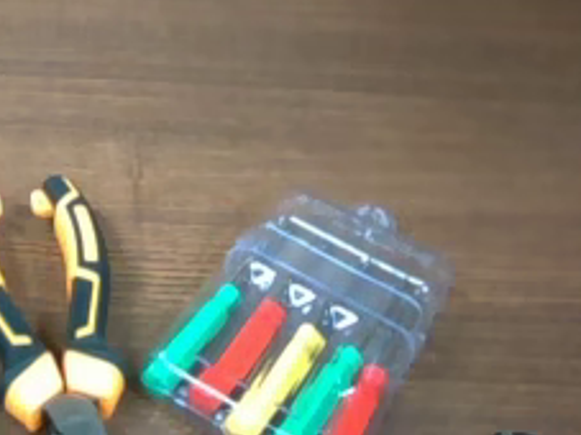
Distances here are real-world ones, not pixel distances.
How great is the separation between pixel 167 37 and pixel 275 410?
9.29 inches

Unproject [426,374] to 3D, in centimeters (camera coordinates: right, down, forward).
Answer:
(4.5, 5.5, 31.7)

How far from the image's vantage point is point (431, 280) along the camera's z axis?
329 mm

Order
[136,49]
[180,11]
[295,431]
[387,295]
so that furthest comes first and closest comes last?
1. [180,11]
2. [136,49]
3. [387,295]
4. [295,431]

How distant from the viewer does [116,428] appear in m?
0.268

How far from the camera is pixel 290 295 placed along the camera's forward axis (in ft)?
1.016

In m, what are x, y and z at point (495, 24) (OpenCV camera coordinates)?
(0.114, -0.112, 0.514)

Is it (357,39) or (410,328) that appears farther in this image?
(357,39)

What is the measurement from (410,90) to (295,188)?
10.7cm

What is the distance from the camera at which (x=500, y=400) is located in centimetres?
31.7

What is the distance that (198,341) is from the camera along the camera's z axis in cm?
28.5

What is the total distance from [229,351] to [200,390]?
1.9 cm

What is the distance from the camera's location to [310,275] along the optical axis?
316mm

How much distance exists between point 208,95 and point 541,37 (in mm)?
210

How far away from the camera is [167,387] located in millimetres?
273

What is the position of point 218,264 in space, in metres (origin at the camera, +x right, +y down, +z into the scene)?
(-0.029, 0.019, 0.331)

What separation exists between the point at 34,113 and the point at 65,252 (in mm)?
104

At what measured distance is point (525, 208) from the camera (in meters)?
0.398

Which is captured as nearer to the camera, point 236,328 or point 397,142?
point 236,328

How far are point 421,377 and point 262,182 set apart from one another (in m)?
0.107

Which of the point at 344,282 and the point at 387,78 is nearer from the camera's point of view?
the point at 344,282

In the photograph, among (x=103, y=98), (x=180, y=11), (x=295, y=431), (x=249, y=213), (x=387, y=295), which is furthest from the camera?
(x=180, y=11)

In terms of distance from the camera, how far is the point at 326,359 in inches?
11.73
